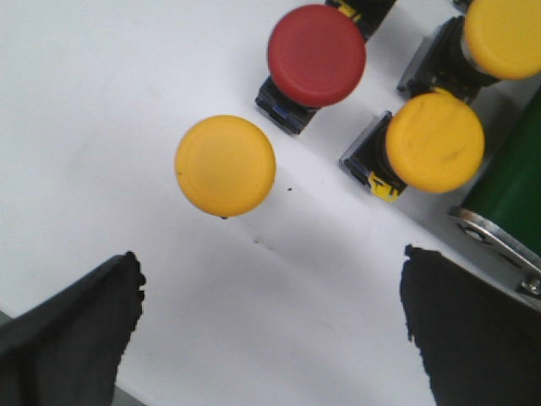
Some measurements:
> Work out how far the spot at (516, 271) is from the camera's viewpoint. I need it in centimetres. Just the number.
18.8
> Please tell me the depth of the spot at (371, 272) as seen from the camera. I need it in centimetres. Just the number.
23.5
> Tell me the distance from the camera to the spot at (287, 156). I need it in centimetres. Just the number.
23.3
